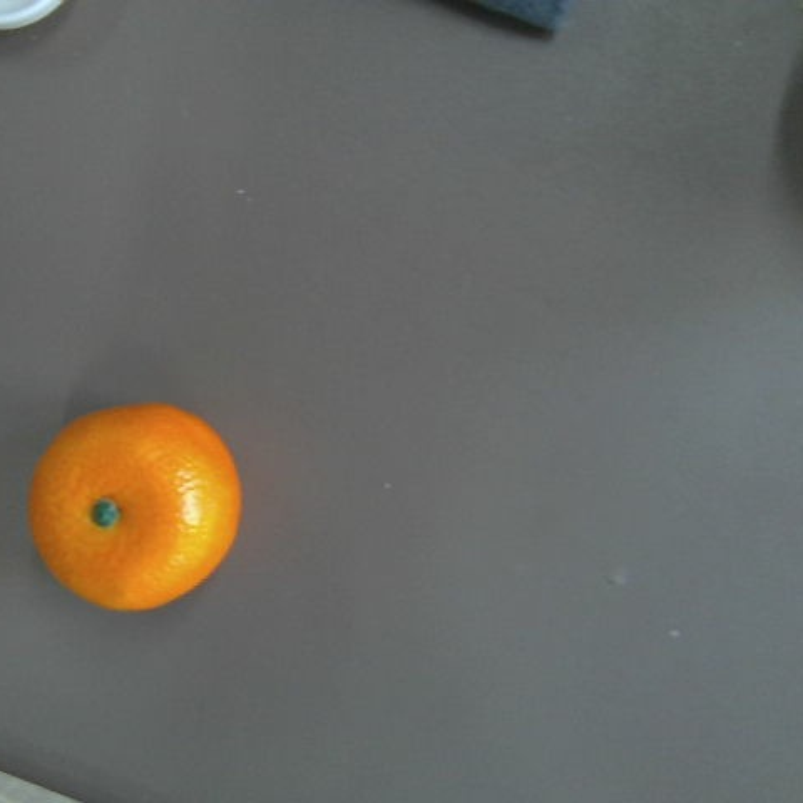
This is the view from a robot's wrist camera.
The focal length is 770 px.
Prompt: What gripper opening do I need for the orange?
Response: about 7.2 cm

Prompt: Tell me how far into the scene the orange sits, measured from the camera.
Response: about 25.4 cm

